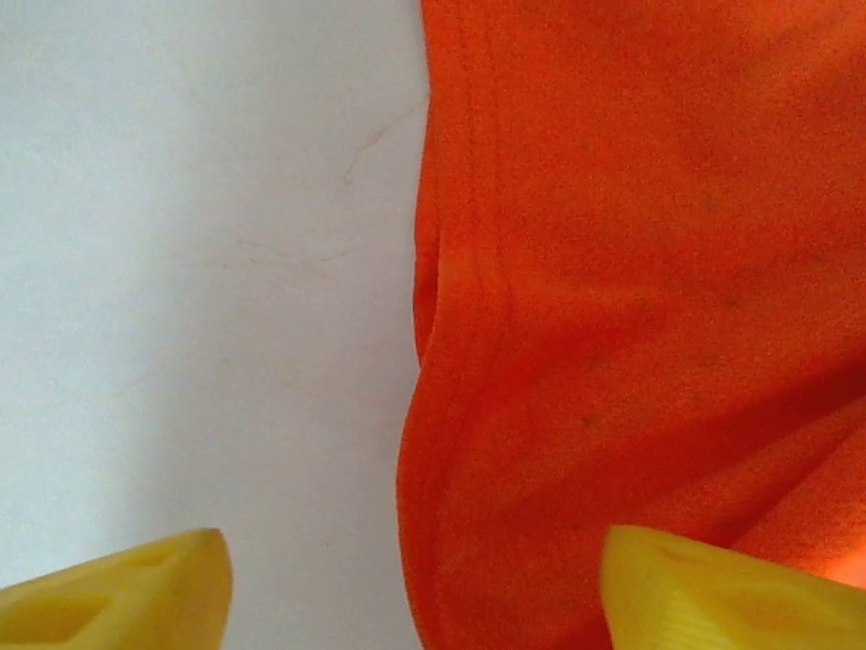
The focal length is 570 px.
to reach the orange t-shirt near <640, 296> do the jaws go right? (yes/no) Yes.
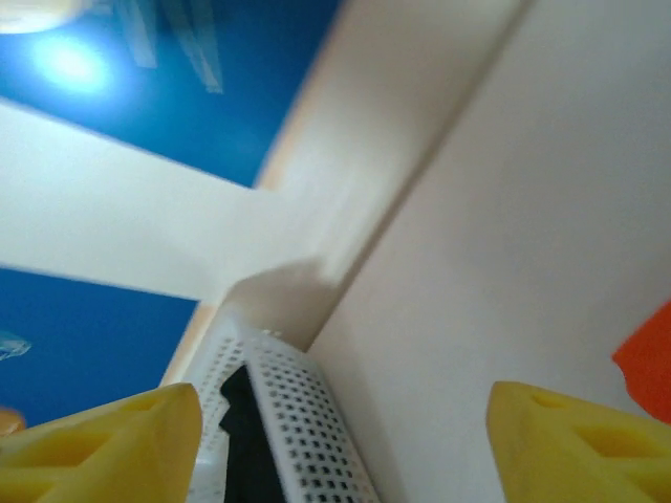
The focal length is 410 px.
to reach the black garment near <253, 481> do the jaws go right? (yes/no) No.
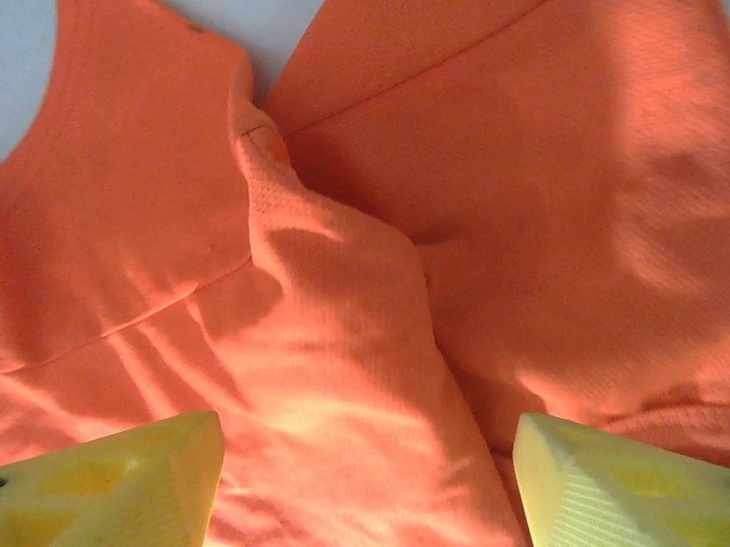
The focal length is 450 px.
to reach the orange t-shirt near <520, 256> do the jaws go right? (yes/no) Yes.
